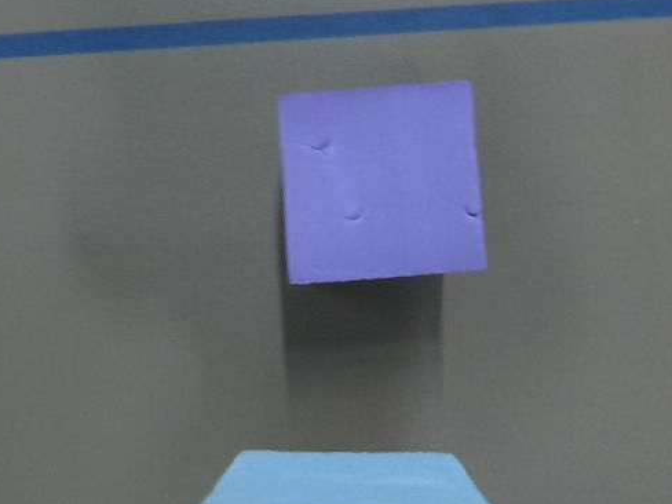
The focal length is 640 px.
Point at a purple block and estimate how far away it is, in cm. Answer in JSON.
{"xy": [382, 198], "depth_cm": 19.1}
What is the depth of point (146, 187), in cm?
25.4
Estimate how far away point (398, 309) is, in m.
0.251
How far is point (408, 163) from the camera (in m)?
0.191
